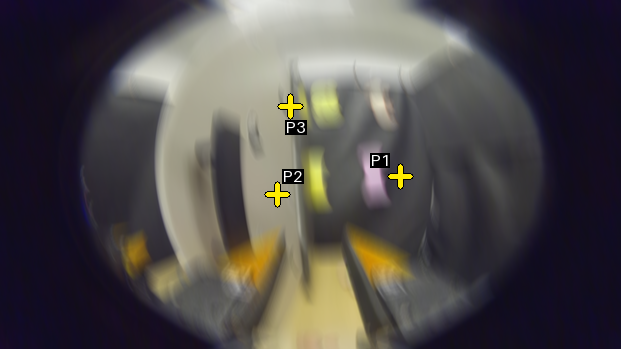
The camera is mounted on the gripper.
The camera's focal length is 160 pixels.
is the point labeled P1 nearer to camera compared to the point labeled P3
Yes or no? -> No
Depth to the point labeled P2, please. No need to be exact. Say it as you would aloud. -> Thirty-one centimetres
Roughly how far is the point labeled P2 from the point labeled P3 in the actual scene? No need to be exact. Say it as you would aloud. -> Thirty centimetres
